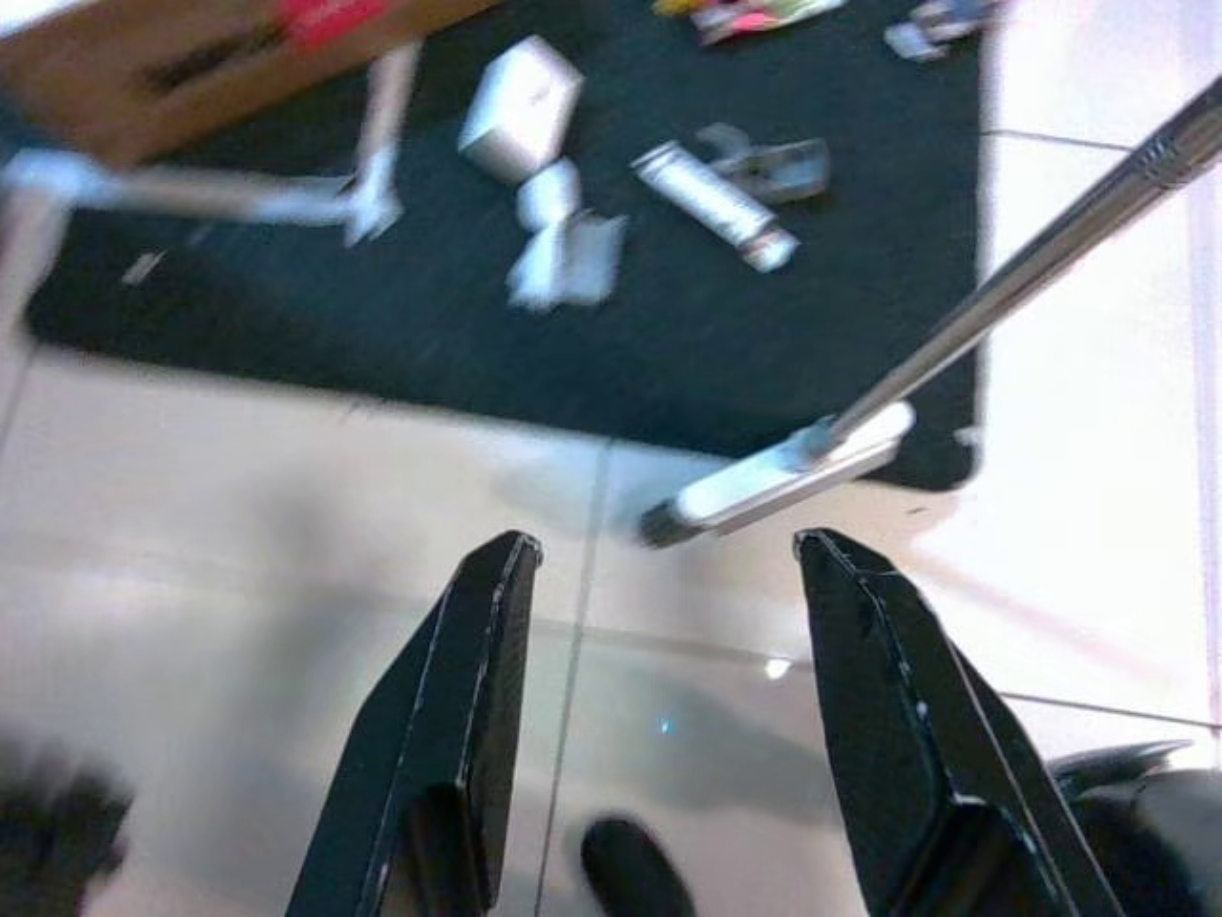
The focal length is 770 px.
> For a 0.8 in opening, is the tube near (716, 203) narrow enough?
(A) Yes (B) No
B
